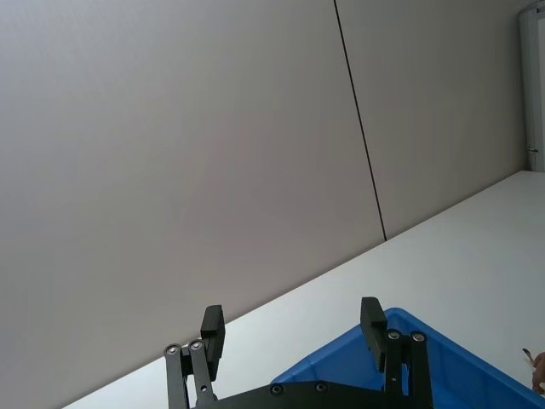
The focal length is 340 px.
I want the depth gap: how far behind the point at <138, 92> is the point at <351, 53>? 11.6 cm, approximately.
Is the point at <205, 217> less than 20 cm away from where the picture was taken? no
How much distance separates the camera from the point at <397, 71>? Close to 62.4 cm.
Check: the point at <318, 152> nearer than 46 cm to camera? no
